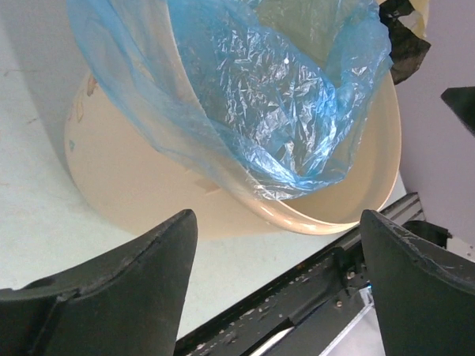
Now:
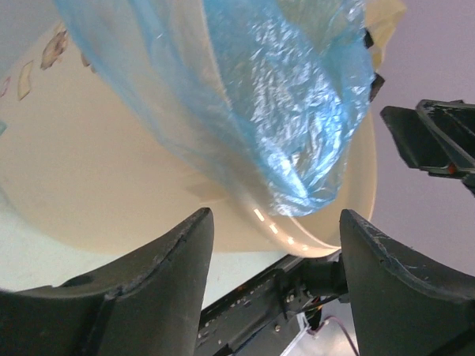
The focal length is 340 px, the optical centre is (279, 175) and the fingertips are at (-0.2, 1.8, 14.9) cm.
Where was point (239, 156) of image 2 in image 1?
[218, 153]
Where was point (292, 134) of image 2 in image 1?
[272, 127]
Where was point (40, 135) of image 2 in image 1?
[94, 149]
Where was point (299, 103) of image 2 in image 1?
[278, 97]
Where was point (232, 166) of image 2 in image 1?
[215, 162]
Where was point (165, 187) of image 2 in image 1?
[181, 183]
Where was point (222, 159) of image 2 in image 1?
[205, 157]
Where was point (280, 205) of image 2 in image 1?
[264, 191]
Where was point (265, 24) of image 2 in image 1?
[230, 35]
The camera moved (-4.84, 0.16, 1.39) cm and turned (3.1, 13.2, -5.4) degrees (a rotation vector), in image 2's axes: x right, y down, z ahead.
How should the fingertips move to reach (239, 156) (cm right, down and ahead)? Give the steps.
In image 1: (218, 153)
Lens distortion: small
With the camera's turn undone = (218, 153) rotated by (-3.1, -13.2, 5.4) degrees = (134, 161)
Shift in x = 134 - 239 = -105 px
Pixels from centre = 134 - 279 = -145 px
Depth = (focal length * move right - pixels from centre * move ahead) / shift = (340 * (-4.84) - (-145) * 1.39) / (-105) = (-1645.6 - (-201.55)) / (-105) = -1444.05 / (-105) = 13.8 cm
Right of the camera = (x - centre x) * depth / focal length = (239 - 279) * 13.8 / 340 = -1.6 cm
Down from the camera = (y - centre y) * depth / focal length = (156 - 175) * 13.8 / 340 = -0.8 cm
From the fingertips = (right, down, depth) - fingertips = (-1.6, -0.8, 13.8) - (-0.2, 1.8, 14.9) = (-1.4, -2.6, -1.1) cm
Between the fingers? no
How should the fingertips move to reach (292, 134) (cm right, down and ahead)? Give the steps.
In image 1: (272, 127)
Lens distortion: small
With the camera's turn undone = (272, 127) rotated by (-3.1, -13.2, 5.4) degrees = (196, 140)
Shift in x = 196 - 292 = -96 px
Pixels from centre = 196 - 279 = -83 px
Depth = (focal length * move right - pixels from centre * move ahead) / shift = (340 * (-4.84) - (-83) * 1.39) / (-96) = (-1645.6 - (-115.37)) / (-96) = -1530.23 / (-96) = 15.9 cm
Right of the camera = (x - centre x) * depth / focal length = (292 - 279) * 15.9 / 340 = 0.6 cm
Down from the camera = (y - centre y) * depth / focal length = (134 - 175) * 15.9 / 340 = -1.9 cm
From the fingertips = (right, down, depth) - fingertips = (0.6, -1.9, 15.9) - (-0.2, 1.8, 14.9) = (0.8, -3.7, 1.0) cm
Between the fingers? no
